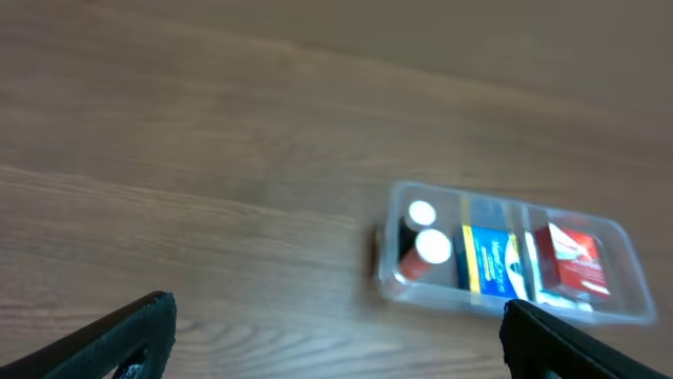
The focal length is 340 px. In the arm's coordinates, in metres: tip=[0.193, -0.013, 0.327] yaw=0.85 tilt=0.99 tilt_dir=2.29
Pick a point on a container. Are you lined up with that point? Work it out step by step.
Container: pixel (466, 208)
Going straight down, the gripper lands at: (280, 368)
Offset right in the image ≈ 0.223 m
Offset up in the image ≈ 0.187 m
Image right, in the arm's axes = (cos(yaw), sin(yaw)) = (cos(0.85), sin(0.85)) = (0.660, 0.751)
Image up, in the arm's axes = (-sin(yaw), cos(yaw)) = (-0.751, 0.660)
Move = offset right × image right + offset up × image up = 0.223 × (0.660, 0.751) + 0.187 × (-0.751, 0.660) = (0.007, 0.291) m
Target = tip + move = (0.193, -0.013) + (0.007, 0.291) = (0.200, 0.278) m
Length of the move = √(0.007² + 0.291²) = 0.291 m
Lined up (within 0.02 m)? 0.291 ≥ 0.02, so no
